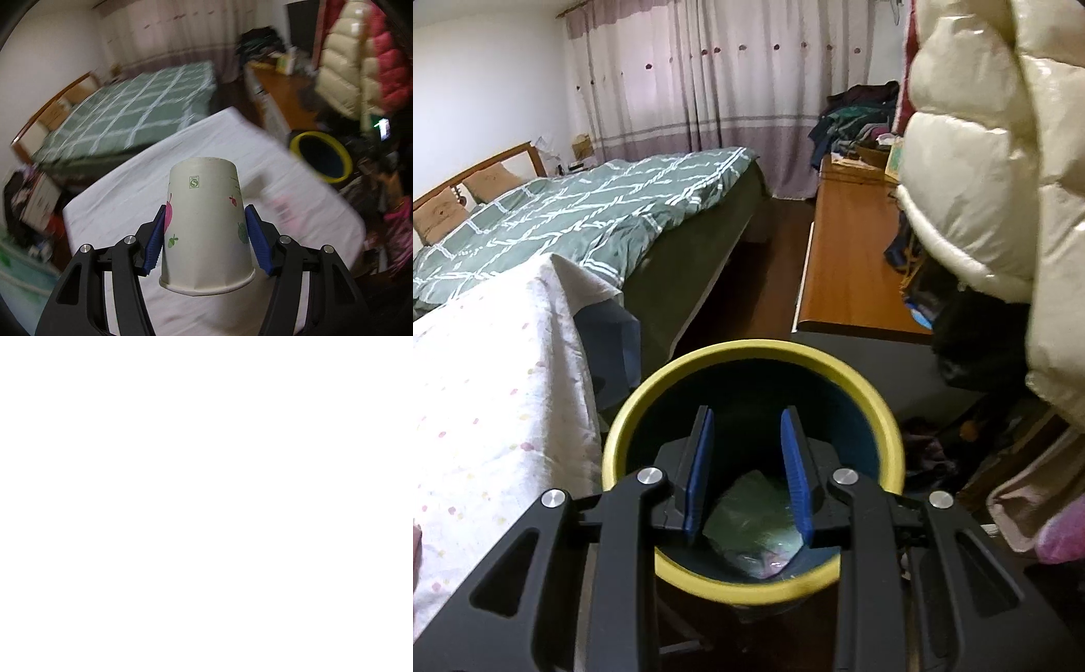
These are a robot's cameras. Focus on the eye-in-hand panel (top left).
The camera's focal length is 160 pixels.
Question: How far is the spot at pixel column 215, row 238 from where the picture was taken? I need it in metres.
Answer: Depth: 0.086 m.

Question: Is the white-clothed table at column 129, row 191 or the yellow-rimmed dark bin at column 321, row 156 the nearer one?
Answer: It's the white-clothed table.

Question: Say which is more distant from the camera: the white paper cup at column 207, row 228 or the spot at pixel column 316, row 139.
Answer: Looks like the spot at pixel column 316, row 139.

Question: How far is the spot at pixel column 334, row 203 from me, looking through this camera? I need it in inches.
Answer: I'd estimate 10.8 in.

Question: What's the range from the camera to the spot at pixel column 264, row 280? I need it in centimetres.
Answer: 21.7 cm or so.

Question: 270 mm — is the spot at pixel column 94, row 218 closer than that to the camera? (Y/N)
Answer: N.

